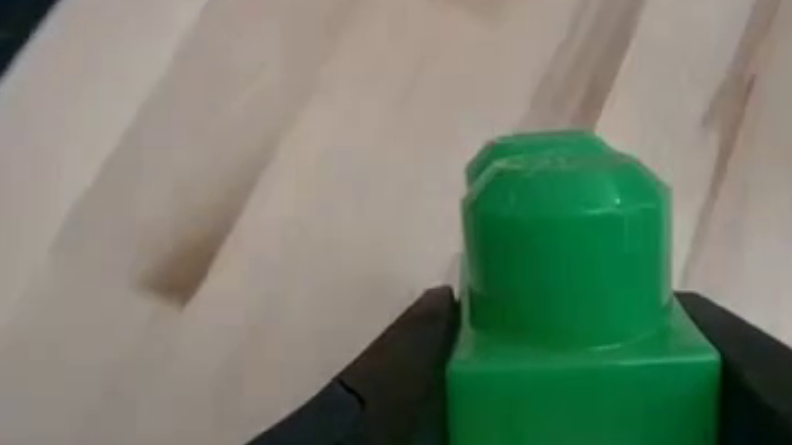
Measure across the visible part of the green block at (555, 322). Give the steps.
Real span ≈ 2.9 cm
Edge pixels: (461, 325), (687, 318)
Span in pixels = √((687 − 461)² + (325 − 318)²) = 226 px
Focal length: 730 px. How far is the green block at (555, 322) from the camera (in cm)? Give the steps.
Distance from the camera = focal length × real span ÷ span in pixels = 730 × 2.9 ÷ 226 = 9.4 cm
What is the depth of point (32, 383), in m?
0.215
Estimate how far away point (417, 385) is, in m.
0.074
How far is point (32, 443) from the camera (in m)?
0.210
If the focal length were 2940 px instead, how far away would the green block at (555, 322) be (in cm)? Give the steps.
Distance from the camera = focal length × real span ÷ span in pixels = 2940 × 2.9 ÷ 226 = 37.7 cm
